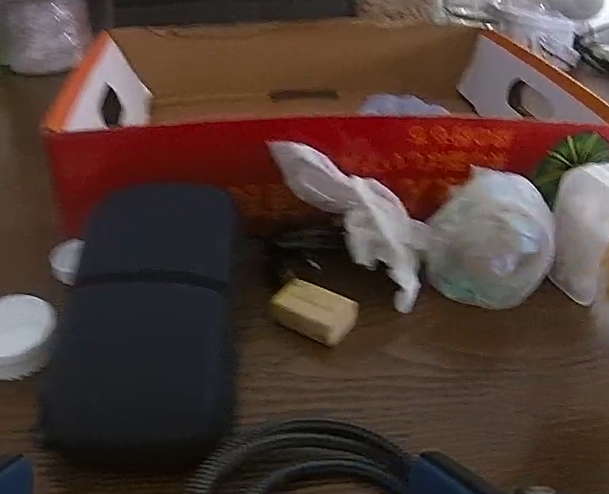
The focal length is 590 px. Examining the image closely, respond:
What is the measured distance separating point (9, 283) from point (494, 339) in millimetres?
246

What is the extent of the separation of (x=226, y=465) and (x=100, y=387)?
5.2 cm

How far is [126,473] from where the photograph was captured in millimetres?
193

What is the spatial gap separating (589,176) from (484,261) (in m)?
0.07

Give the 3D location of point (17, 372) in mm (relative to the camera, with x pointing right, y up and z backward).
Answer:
(-120, -52, -226)

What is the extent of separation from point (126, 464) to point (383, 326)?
131 millimetres

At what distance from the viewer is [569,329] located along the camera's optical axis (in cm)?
26.9

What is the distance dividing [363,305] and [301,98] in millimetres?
278

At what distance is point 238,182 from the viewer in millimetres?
297

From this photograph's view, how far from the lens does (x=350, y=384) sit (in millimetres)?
235

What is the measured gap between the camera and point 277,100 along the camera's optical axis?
1.647 ft

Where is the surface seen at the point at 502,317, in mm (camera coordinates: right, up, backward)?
(96, -32, -273)

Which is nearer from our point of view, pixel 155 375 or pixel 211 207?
pixel 155 375

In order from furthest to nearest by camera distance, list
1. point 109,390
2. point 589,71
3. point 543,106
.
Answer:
1. point 589,71
2. point 543,106
3. point 109,390

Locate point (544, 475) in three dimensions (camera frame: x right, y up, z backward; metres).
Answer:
(0.093, -0.082, -0.198)

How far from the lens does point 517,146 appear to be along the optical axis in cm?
30.7

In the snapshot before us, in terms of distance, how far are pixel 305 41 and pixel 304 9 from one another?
16.5 centimetres

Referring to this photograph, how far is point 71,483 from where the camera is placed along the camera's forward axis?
188 millimetres

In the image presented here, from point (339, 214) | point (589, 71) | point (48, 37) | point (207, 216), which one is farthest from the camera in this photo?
point (589, 71)

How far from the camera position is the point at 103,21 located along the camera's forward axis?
2.087ft

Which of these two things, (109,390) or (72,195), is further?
(72,195)

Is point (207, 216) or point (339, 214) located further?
point (339, 214)

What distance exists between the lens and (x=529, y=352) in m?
0.25
